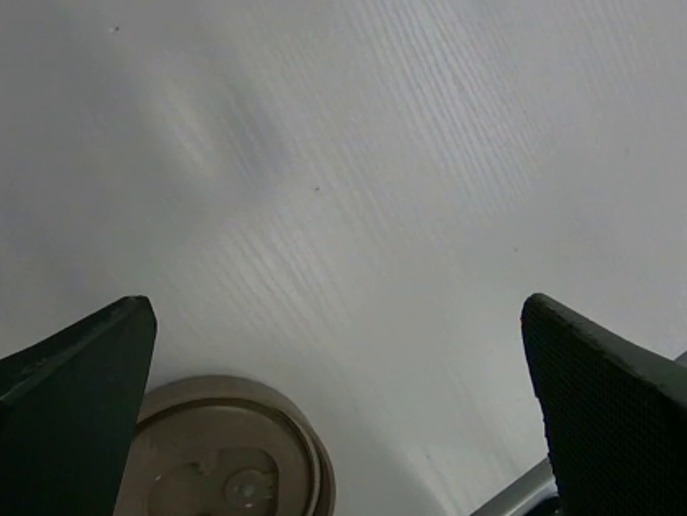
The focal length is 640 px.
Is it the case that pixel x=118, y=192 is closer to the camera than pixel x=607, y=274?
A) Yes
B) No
A

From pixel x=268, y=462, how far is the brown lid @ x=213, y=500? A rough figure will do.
3 centimetres

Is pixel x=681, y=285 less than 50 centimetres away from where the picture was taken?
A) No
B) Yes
B

